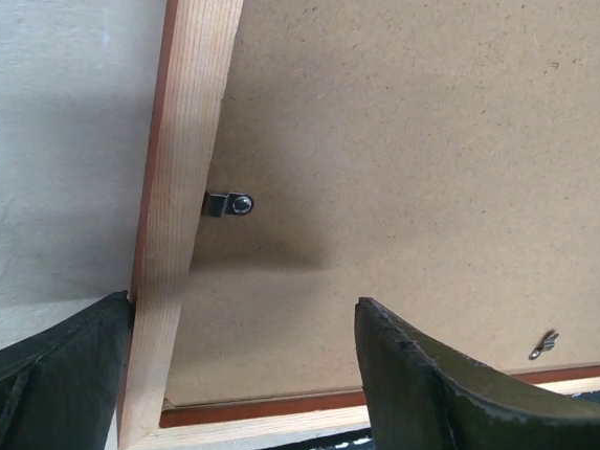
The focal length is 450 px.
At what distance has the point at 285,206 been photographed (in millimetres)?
150

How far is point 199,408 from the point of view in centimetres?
19.0

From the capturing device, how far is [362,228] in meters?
0.17

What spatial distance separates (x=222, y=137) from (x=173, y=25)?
0.03 metres

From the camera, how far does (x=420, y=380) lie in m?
0.09

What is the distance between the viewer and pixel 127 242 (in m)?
0.14

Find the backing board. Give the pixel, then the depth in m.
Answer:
(445, 163), 0.165 m

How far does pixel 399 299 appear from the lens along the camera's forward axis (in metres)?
0.20

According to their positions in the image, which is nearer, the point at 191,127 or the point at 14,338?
the point at 191,127

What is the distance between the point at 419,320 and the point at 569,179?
0.09 m

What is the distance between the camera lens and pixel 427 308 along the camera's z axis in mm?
206

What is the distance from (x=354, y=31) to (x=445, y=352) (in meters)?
0.09

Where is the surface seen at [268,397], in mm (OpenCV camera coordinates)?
(-15, 79, 204)

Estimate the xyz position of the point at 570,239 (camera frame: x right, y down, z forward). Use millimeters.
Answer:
(124, 7, 215)

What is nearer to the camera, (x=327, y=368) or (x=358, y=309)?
(x=358, y=309)

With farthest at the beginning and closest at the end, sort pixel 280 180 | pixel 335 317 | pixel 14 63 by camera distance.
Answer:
1. pixel 335 317
2. pixel 280 180
3. pixel 14 63

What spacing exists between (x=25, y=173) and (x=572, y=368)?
320 millimetres

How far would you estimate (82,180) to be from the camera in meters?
0.12
